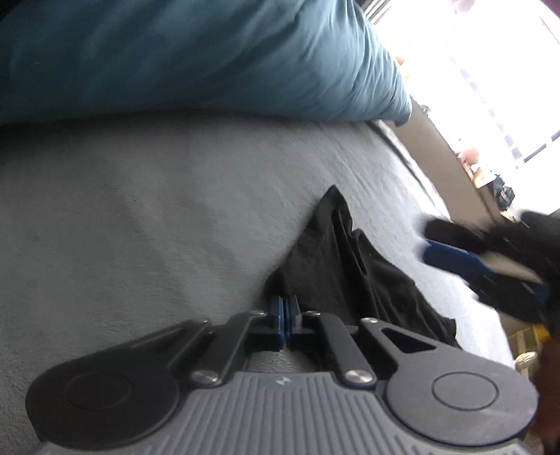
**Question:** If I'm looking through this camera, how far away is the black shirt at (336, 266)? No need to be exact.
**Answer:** ~0.22 m.

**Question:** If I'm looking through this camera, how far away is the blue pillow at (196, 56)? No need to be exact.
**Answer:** ~0.13 m.

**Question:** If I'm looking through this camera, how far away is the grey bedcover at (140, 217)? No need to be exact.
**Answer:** ~0.15 m.

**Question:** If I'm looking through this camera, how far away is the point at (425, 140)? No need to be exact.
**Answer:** ~1.17 m.

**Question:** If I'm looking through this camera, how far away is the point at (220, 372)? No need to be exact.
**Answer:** ~0.06 m.

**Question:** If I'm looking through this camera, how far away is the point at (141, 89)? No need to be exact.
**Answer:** ~0.13 m.

